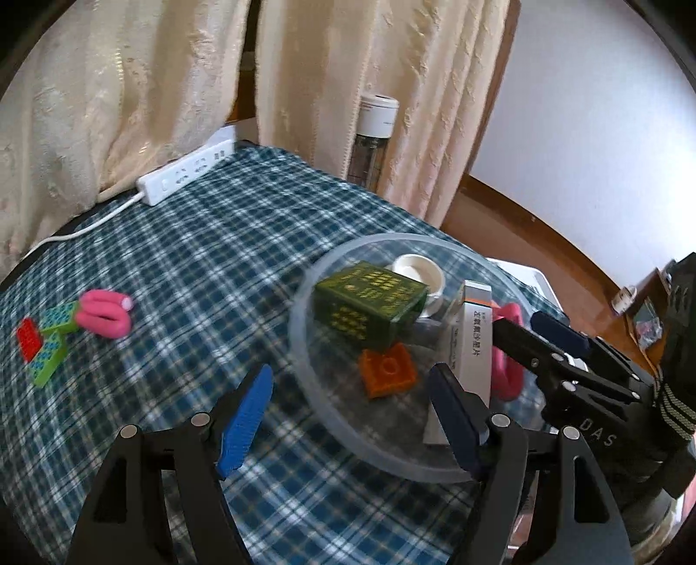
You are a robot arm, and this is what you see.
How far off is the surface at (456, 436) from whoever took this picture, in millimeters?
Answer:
75
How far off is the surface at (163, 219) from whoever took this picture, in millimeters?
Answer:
280
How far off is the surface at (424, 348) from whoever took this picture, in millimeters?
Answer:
216
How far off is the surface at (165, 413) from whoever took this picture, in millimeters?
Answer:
146
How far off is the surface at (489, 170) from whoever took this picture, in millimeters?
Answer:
2020
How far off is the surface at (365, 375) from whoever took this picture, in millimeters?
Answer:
180
